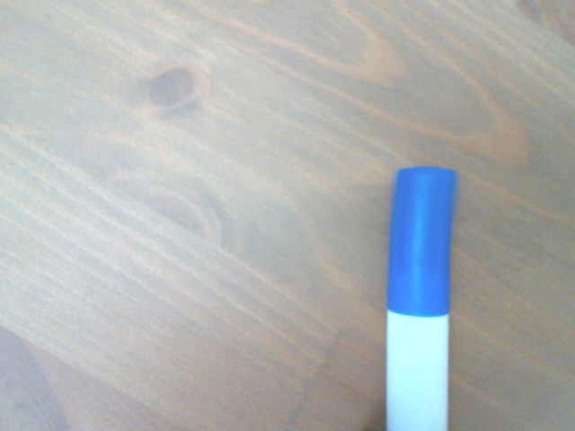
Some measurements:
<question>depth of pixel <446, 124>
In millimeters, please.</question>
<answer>Seen from the camera, pixel <446, 124> lies at a depth of 142 mm.</answer>
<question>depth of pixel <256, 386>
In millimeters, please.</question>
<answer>Seen from the camera, pixel <256, 386> lies at a depth of 143 mm.</answer>
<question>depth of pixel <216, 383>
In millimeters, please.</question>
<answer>Seen from the camera, pixel <216, 383> lies at a depth of 143 mm.</answer>
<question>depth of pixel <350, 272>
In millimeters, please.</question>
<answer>Seen from the camera, pixel <350, 272> lies at a depth of 143 mm.</answer>
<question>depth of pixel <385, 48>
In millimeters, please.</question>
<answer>Seen from the camera, pixel <385, 48> lies at a depth of 140 mm.</answer>
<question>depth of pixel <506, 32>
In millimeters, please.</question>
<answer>Seen from the camera, pixel <506, 32> lies at a depth of 141 mm.</answer>
